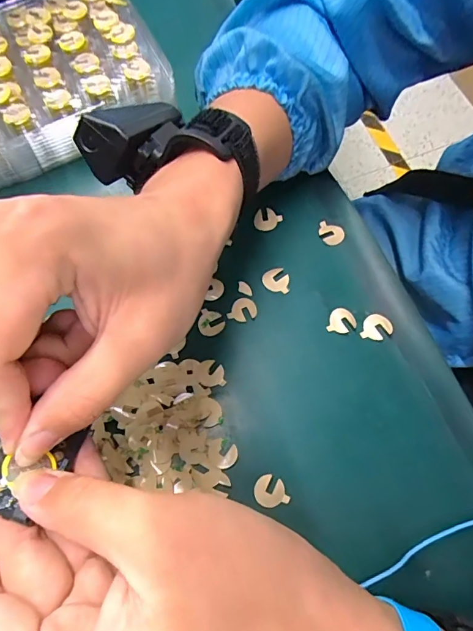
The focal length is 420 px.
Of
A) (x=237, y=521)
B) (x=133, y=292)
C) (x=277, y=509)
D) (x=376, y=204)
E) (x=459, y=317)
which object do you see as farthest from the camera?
(x=376, y=204)

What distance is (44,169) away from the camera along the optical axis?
1.098ft

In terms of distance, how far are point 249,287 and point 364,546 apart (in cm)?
17.0

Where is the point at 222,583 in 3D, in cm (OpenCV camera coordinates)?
(-0.4, 8.1, 12.1)

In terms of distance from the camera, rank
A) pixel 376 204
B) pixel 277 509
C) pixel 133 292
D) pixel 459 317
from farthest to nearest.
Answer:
pixel 376 204, pixel 459 317, pixel 277 509, pixel 133 292

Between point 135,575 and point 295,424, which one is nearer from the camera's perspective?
point 135,575

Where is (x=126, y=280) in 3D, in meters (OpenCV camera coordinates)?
(-0.041, -0.012, 0.156)

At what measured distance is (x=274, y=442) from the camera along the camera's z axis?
25.2 cm

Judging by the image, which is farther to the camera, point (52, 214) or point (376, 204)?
point (376, 204)

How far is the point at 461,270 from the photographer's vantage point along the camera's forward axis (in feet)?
1.331

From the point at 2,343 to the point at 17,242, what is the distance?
0.107ft

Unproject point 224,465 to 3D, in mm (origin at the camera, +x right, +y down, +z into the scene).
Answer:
(-7, 89, 242)

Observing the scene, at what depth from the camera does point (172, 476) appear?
23.8cm

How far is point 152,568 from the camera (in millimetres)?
120

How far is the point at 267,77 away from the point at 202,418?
20.7 cm

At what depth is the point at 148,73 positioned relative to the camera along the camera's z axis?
326 mm

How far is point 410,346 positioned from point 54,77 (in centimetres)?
31.7

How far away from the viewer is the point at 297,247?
1.007 ft

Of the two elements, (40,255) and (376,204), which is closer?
(40,255)

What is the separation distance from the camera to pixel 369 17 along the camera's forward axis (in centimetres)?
27.6

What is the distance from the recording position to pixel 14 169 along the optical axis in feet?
1.055

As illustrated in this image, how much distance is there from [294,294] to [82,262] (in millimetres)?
175

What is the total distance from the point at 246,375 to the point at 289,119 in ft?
0.523
